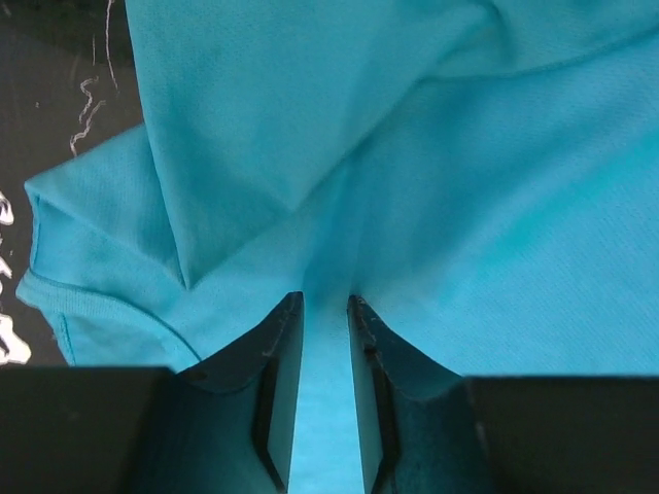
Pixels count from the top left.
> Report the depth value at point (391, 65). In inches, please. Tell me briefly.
4.5 inches from the camera.
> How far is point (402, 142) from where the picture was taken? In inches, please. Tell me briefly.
That's 5.1 inches.
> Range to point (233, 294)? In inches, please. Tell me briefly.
It's 6.5 inches away.
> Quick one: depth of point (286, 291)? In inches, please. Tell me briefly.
6.3 inches.
